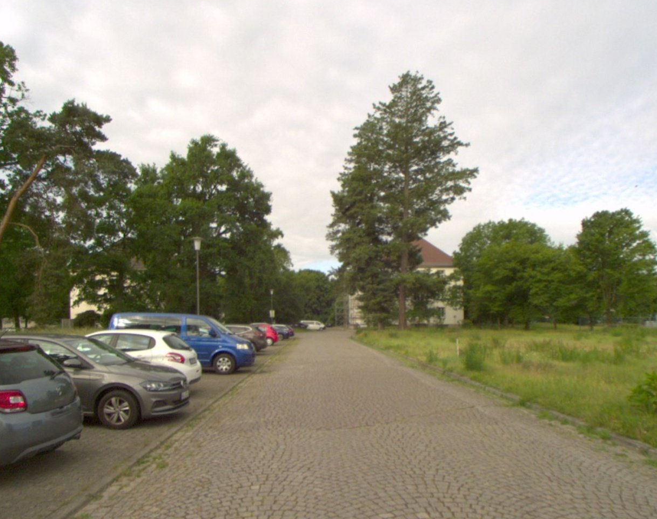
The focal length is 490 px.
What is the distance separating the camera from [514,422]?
326 inches

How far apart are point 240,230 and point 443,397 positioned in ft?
181

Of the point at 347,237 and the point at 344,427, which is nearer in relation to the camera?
the point at 344,427

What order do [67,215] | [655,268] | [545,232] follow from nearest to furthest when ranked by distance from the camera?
[67,215] → [655,268] → [545,232]

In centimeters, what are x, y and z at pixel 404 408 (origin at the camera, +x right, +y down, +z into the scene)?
(149, 291, 937)

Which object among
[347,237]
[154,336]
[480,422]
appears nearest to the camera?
[480,422]

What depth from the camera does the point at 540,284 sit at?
55.3 metres

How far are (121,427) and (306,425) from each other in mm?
2875

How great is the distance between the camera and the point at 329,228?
2425 inches

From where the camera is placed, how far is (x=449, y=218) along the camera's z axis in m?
54.5

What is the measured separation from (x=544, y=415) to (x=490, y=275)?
188 ft

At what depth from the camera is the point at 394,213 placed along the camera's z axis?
53.9 m

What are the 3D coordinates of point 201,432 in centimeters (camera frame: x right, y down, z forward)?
(-206, 280, 762)

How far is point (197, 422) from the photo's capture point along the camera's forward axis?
330 inches

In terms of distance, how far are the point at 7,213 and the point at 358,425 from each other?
49.6 metres

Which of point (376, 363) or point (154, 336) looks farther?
point (376, 363)

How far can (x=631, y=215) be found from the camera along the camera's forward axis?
4660 cm

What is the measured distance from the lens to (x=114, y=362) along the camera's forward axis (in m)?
8.52

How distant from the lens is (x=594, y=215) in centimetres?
4680

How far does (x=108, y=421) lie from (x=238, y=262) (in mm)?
56563

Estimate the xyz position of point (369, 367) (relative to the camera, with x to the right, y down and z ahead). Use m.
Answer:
(1.51, 4.02, 17.97)

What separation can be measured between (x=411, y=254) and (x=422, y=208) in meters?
5.54

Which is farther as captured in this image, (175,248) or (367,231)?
(175,248)
